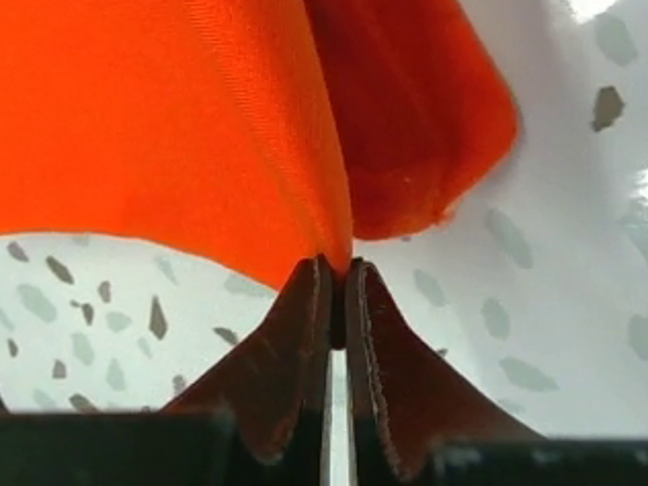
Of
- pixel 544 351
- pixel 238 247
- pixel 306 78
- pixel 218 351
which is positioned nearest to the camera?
pixel 306 78

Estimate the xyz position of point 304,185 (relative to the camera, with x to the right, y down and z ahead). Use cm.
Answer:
(-0.3, -1.0, 14.4)

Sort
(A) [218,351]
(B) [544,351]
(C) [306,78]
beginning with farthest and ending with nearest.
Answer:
1. (A) [218,351]
2. (B) [544,351]
3. (C) [306,78]

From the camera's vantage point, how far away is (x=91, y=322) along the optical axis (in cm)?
30.7

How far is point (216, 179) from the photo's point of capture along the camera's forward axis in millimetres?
212

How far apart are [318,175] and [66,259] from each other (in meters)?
0.18

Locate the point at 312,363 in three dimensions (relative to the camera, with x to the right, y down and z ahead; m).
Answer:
(-0.001, 0.014, 0.097)

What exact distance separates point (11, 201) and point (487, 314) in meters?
0.15

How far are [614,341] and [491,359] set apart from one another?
0.112ft

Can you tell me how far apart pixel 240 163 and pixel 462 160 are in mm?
57

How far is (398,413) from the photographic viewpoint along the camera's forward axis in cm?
8.2

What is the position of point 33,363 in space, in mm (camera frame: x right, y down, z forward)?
(-122, 50, 346)

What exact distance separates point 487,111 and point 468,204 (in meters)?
0.03

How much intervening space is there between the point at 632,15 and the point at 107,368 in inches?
9.27

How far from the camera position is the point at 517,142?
0.18 meters

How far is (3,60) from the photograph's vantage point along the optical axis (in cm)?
22.4

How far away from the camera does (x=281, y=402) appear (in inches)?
3.35

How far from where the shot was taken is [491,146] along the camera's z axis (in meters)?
0.18

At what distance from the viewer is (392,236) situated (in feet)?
0.64

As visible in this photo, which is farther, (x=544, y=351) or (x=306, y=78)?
(x=544, y=351)

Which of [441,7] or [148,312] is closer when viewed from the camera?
[441,7]

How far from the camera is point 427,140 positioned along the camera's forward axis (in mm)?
180

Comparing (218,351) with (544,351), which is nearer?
(544,351)
